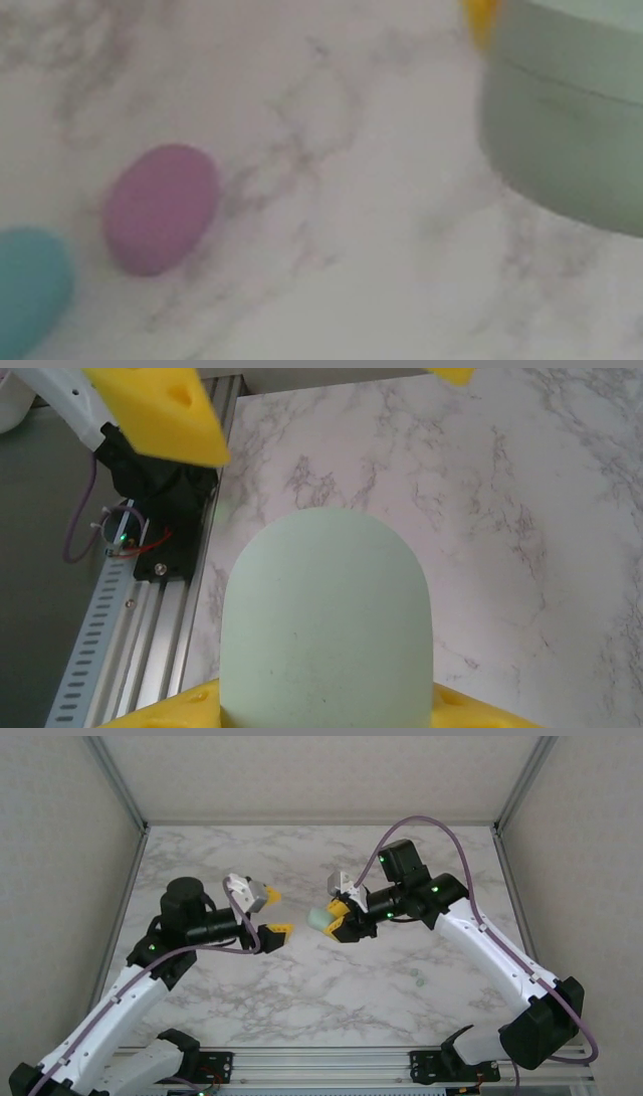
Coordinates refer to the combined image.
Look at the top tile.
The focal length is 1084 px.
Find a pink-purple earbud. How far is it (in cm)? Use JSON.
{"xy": [159, 206], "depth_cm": 45.5}
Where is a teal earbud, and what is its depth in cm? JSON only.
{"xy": [4, 294], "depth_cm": 41.8}
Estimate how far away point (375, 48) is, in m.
0.575
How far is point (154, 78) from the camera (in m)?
0.547
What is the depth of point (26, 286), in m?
0.422
